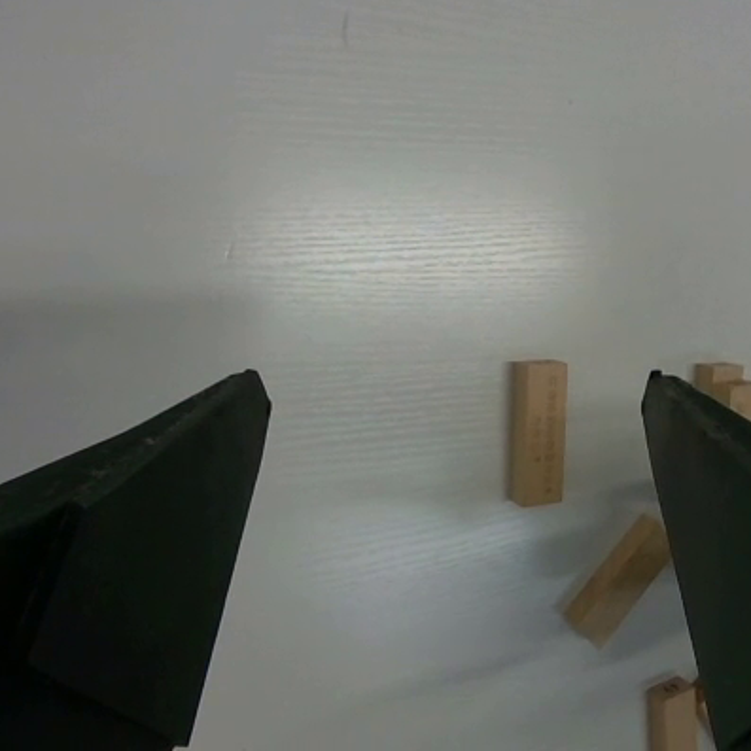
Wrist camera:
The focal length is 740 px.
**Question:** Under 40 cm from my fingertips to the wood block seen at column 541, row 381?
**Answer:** Yes.

